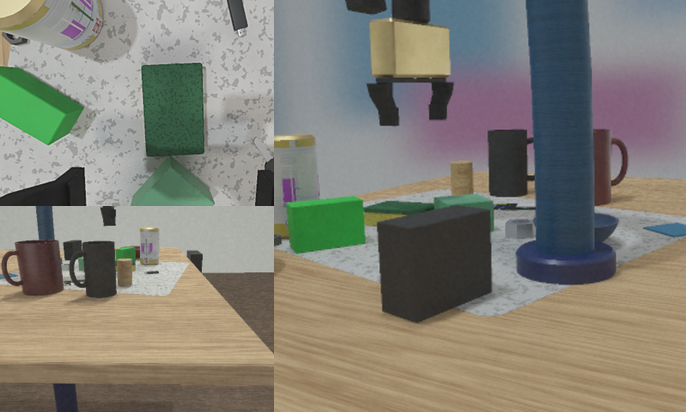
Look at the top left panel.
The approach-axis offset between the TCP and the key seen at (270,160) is 5.2in.
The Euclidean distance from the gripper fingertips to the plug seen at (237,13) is 7.5in.
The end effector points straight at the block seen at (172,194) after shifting 0.0in to the right and 2.1in down.
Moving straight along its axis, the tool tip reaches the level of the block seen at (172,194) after 3.6in.
